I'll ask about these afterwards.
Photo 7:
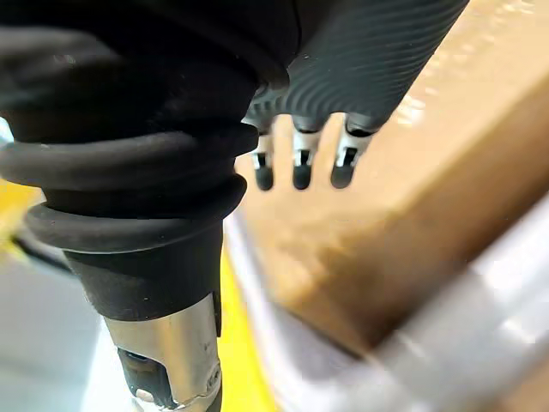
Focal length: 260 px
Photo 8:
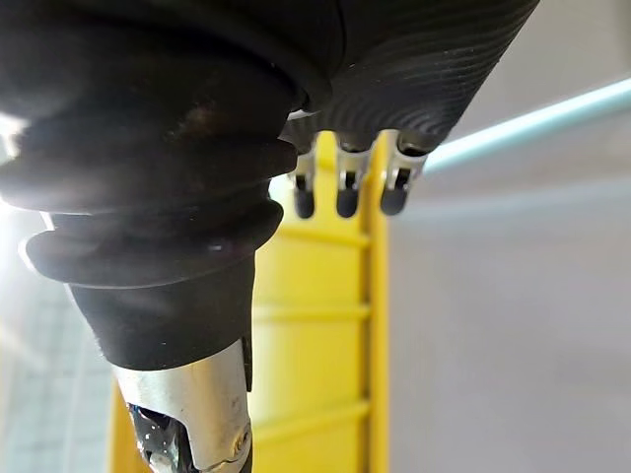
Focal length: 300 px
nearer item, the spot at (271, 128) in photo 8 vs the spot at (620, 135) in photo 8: The spot at (271, 128) in photo 8.
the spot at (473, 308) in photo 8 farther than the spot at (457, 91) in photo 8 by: 26.4 inches.
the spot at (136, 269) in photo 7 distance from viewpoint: 2.6 inches.
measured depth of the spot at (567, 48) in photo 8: 25.1 inches.
